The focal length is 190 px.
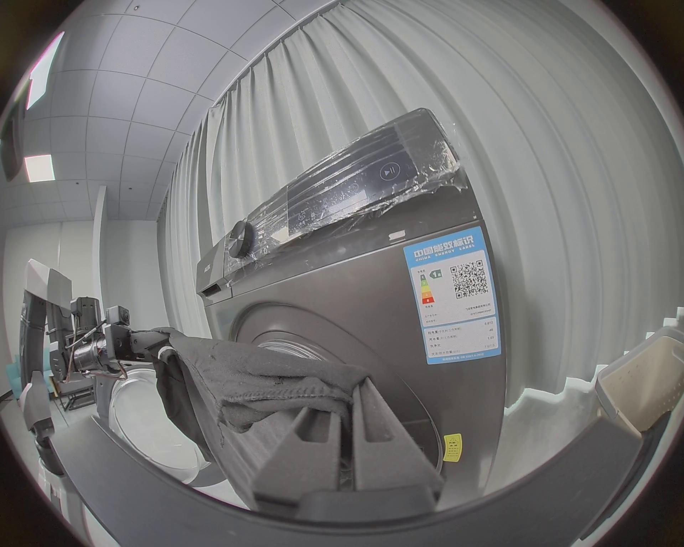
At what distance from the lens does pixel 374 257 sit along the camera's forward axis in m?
0.167

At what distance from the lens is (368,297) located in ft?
0.574

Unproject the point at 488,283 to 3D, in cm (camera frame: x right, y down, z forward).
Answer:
(11.5, 0.8, 12.2)

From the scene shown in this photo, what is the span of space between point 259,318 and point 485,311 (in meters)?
0.308

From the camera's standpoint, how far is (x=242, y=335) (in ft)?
1.095

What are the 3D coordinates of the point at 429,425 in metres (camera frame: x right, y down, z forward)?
(0.097, 0.170, 0.157)

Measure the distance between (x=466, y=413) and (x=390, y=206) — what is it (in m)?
0.212

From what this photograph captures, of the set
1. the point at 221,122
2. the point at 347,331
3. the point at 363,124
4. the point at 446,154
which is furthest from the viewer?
the point at 221,122

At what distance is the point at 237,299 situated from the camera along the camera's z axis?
300mm

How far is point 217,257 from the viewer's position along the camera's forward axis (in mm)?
332

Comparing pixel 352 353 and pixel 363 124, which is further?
pixel 363 124

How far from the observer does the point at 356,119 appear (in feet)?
2.364

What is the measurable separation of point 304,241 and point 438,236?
135mm

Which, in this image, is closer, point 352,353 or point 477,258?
point 477,258

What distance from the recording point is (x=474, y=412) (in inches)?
5.08

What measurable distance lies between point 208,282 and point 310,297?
0.294 m

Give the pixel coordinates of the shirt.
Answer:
[264, 378]

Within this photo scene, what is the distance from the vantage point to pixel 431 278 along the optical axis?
0.474 ft
